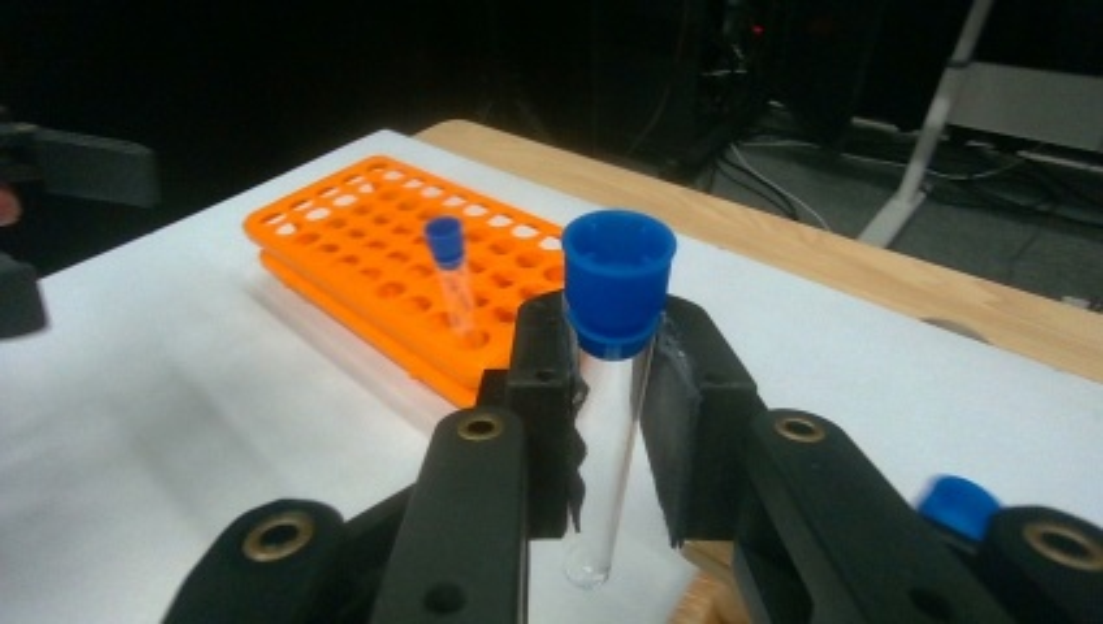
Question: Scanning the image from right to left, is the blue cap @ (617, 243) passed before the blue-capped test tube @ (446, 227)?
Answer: Yes

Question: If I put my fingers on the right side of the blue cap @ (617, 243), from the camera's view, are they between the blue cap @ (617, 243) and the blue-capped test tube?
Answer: No

